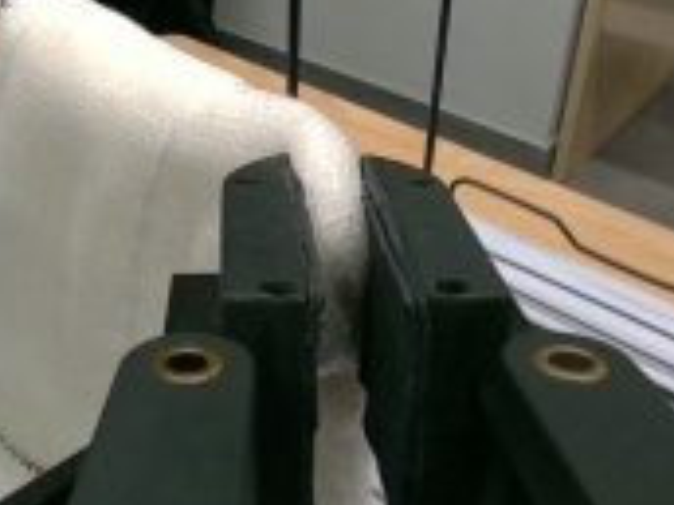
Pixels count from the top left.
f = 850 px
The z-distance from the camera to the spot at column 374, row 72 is 1.752 m.
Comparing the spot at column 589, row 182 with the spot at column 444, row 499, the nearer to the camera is the spot at column 444, row 499.
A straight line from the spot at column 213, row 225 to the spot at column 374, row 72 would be 1.677 m long.
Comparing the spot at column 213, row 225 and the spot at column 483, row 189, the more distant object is the spot at column 483, row 189.
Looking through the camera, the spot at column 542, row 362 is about 0.072 m away.
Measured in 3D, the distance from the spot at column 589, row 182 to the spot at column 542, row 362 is 1.726 m.
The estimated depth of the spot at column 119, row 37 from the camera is 0.151 m.
